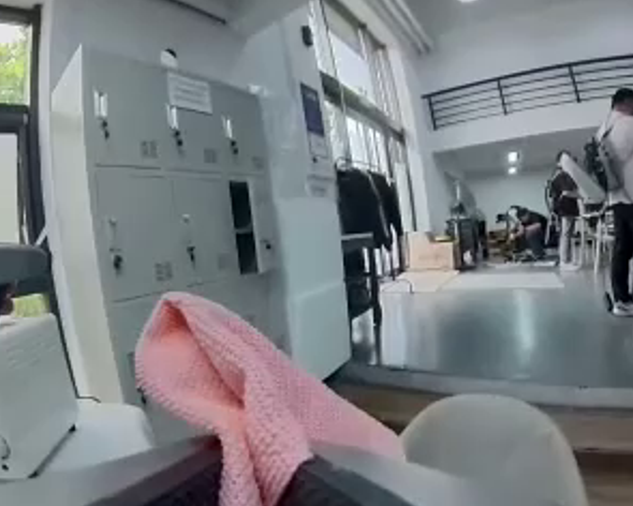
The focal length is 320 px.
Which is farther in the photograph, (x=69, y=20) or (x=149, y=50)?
(x=149, y=50)

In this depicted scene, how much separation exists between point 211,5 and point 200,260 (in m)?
1.767

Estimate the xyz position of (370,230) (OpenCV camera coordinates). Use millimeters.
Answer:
(502, -211, 3057)

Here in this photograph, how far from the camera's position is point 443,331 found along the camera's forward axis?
2.356 m

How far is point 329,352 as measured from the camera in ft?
5.881

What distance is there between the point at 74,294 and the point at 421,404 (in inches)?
65.15

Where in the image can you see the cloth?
(234,474)

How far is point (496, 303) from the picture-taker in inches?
113.58

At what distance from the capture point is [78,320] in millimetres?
1019

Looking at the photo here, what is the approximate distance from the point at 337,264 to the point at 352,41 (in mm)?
4458

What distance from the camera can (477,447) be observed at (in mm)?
466

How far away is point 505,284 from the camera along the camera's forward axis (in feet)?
11.750

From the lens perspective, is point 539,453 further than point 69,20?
No

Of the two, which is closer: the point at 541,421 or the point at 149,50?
the point at 541,421

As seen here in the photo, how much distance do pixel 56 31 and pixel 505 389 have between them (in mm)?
2716

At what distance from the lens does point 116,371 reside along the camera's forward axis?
0.861 m

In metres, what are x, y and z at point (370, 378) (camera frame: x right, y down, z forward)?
(0.331, 0.732, 1.839)

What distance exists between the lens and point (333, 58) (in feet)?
12.608
